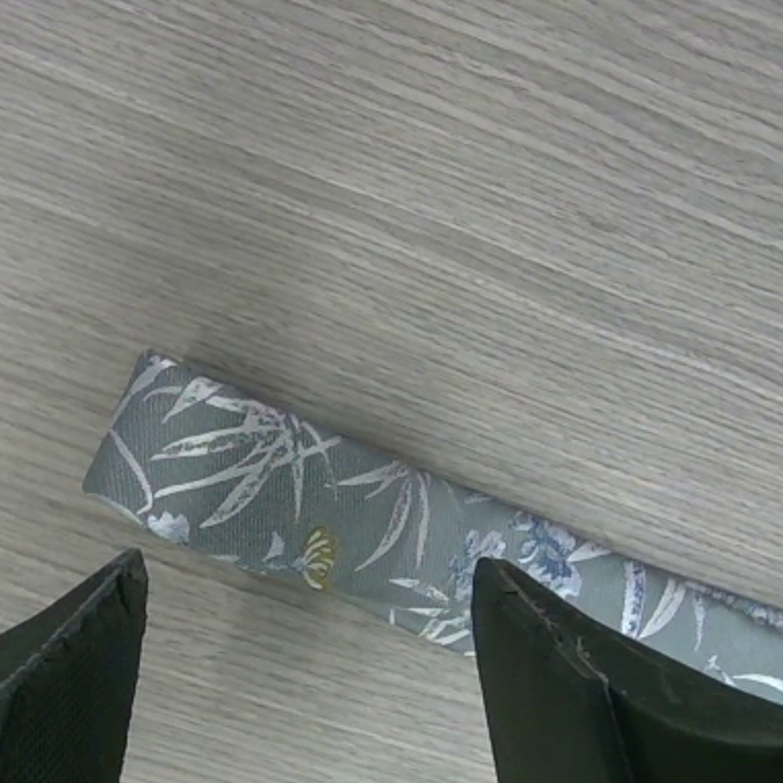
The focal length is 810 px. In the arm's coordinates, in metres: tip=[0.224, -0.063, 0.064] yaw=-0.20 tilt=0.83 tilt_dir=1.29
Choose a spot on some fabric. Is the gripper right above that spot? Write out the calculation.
Fabric: pixel (225, 473)
Where the gripper would land: (303, 549)
Error right in the picture: about -0.017 m
Error up in the picture: about 0.017 m
Picture right, in the arm's axes = (cos(yaw), sin(yaw)) = (cos(-0.20), sin(-0.20)) = (0.980, -0.199)
Picture up, in the arm's axes = (-sin(yaw), cos(yaw)) = (0.199, 0.980)
Move = error right * picture right + error up * picture up = -0.017 * (0.980, -0.199) + 0.017 * (0.199, 0.980) = (-0.013, 0.020) m
New position = tip + move = (0.224, -0.063) + (-0.013, 0.020) = (0.211, -0.043) m
Distance to move = sqrt((-0.013)^2 + 0.020^2) = 0.024 m
Lined up (within 0.02 m)? 0.024 >= 0.02, so no
